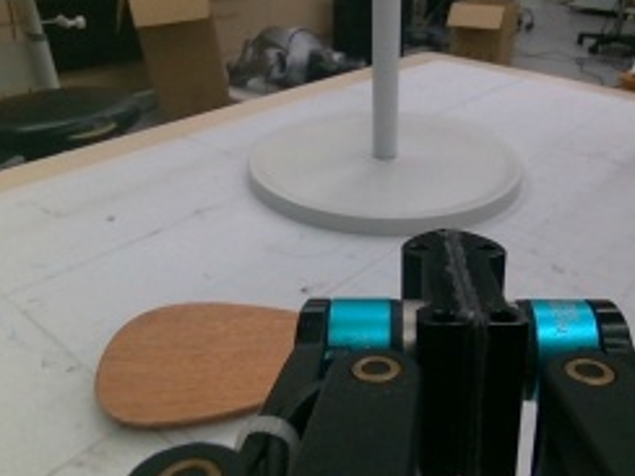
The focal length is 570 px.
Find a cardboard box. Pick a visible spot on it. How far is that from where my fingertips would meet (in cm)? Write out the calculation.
Where the fingertips would meet: pixel (441, 289), depth ≈ 11.4 cm
Cardboard box: pixel (482, 16), depth ≈ 291.7 cm
Forward = object depth − fingertip depth = 291.7 − 11.4 = 280.3 cm
Right of the fingertips ≈ 45.3 cm
Down from the fingertips ≈ -122.8 cm
Distance = √(forward² + right² + down²) = √(280.3² + 45.3² + (-122.8)²) = 309.4 cm
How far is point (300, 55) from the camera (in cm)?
255.9
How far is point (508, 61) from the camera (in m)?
3.22
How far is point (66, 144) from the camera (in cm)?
108.1
